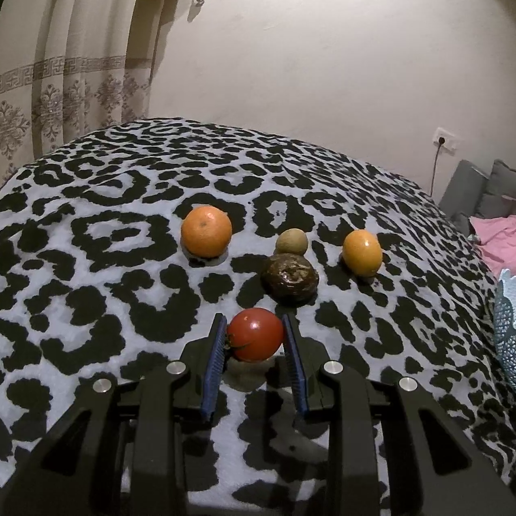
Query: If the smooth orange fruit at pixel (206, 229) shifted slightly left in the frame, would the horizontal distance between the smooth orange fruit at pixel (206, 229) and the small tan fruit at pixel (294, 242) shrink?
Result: No.
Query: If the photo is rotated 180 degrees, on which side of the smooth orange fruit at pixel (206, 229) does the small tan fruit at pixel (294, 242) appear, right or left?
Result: Left.
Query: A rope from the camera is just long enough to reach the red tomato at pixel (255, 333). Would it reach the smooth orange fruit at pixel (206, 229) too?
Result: No.
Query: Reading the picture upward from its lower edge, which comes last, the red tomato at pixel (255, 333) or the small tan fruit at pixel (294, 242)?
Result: The small tan fruit.
